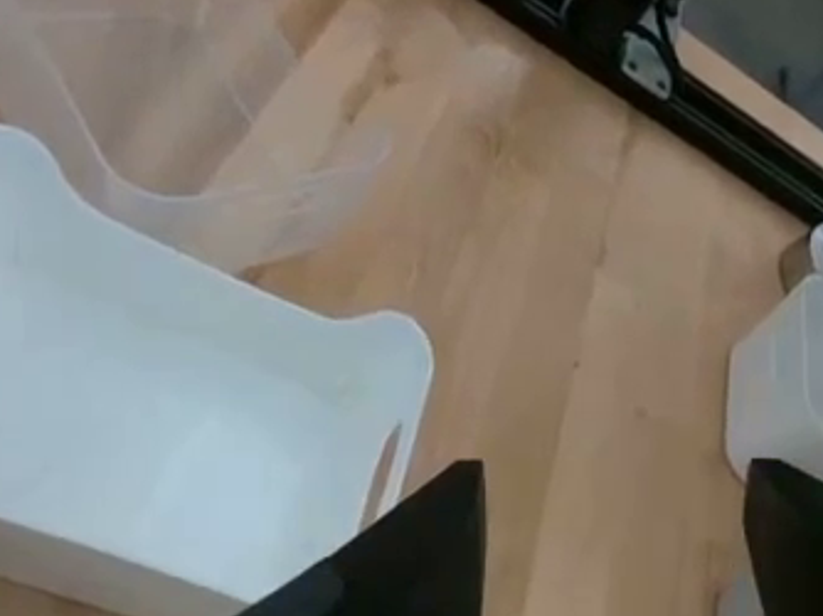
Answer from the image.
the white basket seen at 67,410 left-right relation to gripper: left
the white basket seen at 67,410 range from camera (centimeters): 32.7
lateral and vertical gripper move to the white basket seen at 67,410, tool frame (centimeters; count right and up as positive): (-20.2, -8.0)
